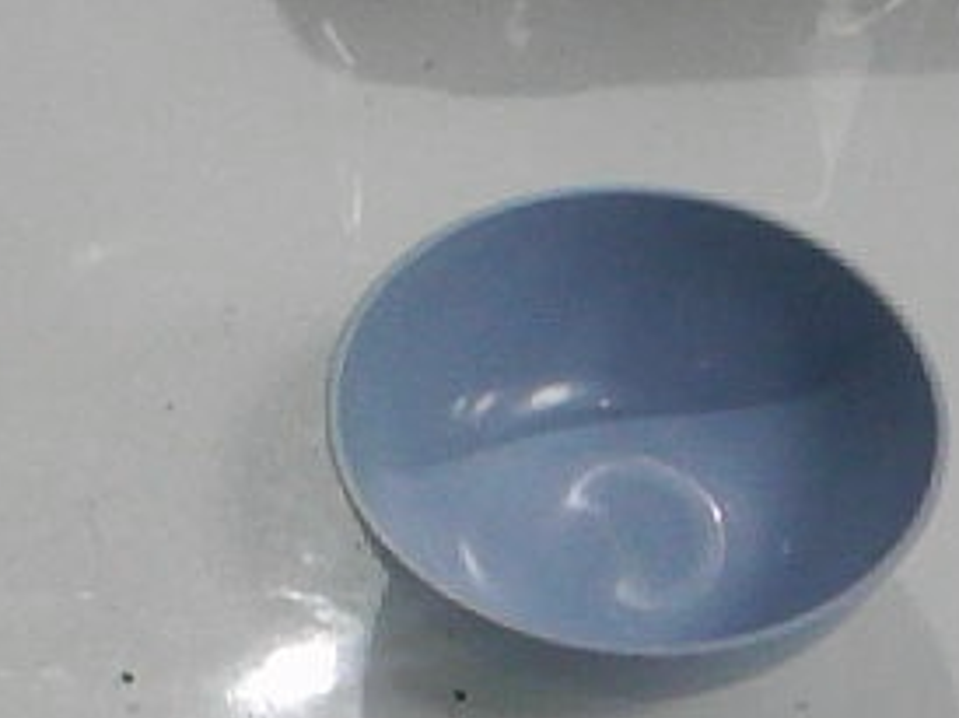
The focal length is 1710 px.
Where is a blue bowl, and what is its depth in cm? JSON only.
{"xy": [638, 425], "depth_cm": 43.5}
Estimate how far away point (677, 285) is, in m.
0.42
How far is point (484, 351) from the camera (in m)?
0.43
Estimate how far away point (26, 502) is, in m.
0.43
